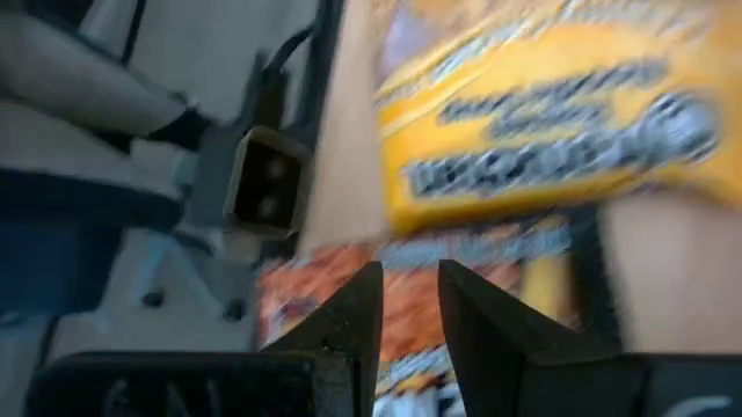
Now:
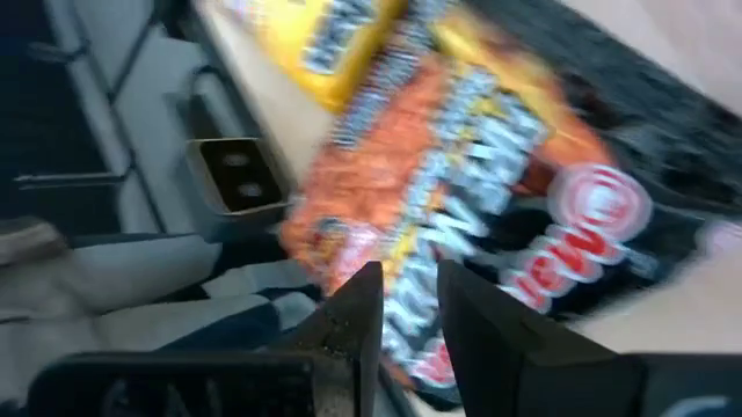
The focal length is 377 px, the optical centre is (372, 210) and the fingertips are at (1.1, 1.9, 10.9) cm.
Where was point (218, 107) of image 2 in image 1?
[294, 90]
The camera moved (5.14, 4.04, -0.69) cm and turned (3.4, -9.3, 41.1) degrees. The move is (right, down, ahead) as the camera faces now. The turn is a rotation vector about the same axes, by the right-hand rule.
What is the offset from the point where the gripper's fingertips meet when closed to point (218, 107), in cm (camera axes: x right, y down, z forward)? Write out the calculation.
Match in image 1: (294, 90)
Lens distortion: small
With the camera's turn undone = (294, 90) rotated by (-3.4, 9.3, -41.1) degrees = (303, 172)
Parallax in x = 303 - 218 = 85 px
Pixels from centre = 303 - 372 = -69 px
Depth = (focal length * move right - pixels from centre * move ahead) / parallax = (377 * 5.14 - (-69) * (-0.69)) / 85 = (1937.78 - 47.61) / 85 = 1890.17 / 85 = 22.2 cm
Right of the camera = (x - centre x) * depth / focal length = (218 - 372) * 22.2 / 377 = -9.1 cm
Down from the camera = (y - centre y) * depth / focal length = (107 - 210) * 22.2 / 377 = -6.1 cm
Offset = (right, down, depth) - fingertips = (-9.1, -6.1, 22.2) - (1.1, 1.9, 10.9) = (-10.2, -8.0, 11.3) cm
Between the fingers? no
